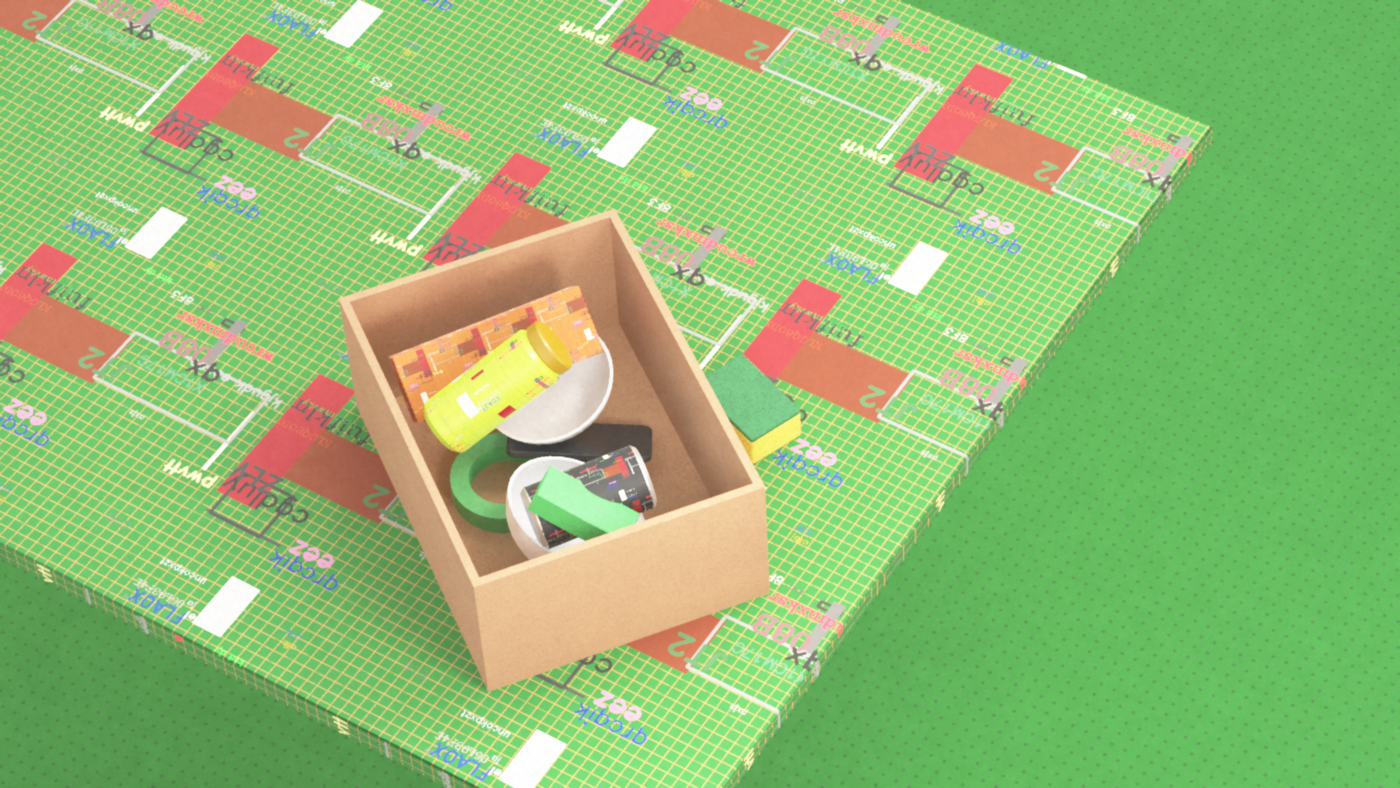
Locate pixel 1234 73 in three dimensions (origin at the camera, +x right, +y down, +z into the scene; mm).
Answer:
(762, -457, 5668)

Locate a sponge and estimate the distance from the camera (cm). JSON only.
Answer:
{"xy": [755, 407], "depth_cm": 407.6}

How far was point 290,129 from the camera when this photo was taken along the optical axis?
4.41 metres

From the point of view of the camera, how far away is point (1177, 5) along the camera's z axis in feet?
18.90

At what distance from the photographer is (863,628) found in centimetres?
506.4

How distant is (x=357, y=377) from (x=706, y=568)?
0.44 meters

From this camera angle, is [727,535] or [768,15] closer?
[727,535]

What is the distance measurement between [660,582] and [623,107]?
729mm

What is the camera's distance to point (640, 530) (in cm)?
381.6

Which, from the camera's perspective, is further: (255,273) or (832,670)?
(832,670)

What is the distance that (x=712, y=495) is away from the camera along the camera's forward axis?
13.252 ft

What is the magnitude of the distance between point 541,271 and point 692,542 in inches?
15.41

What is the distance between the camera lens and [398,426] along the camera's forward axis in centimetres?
391.0

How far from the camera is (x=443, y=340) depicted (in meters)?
3.98

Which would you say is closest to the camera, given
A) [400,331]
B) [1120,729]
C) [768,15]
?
[400,331]

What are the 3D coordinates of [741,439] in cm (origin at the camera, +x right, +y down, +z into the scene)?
(4.2, 4.7, 406.9)

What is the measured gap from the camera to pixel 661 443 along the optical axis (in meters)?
4.10

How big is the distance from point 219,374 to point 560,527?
0.51m
